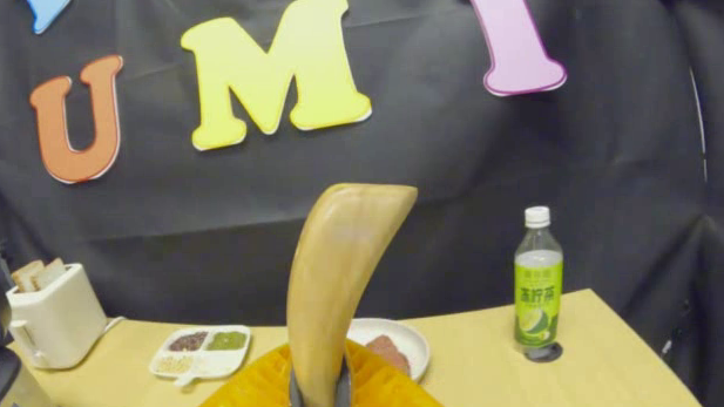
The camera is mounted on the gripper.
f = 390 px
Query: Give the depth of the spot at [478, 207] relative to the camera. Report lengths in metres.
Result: 0.673m
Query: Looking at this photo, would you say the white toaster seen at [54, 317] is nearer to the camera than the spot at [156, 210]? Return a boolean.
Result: true
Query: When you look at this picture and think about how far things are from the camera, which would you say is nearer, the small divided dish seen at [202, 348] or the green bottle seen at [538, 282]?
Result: the green bottle
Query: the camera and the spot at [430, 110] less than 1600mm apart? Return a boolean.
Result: true
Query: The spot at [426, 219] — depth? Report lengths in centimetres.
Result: 68.1cm
